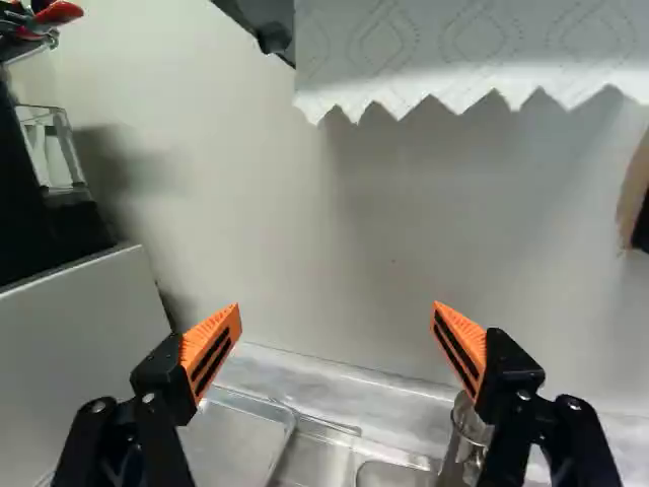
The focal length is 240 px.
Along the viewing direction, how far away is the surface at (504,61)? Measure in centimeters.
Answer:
9.5
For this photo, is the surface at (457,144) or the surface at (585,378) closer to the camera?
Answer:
surface at (457,144)
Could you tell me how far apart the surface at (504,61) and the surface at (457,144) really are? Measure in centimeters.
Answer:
18.5
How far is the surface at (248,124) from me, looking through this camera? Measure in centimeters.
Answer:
32.3
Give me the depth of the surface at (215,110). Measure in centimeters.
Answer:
33.0
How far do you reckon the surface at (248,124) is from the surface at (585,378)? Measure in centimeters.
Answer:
56.5
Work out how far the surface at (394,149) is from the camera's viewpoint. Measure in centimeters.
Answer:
28.3
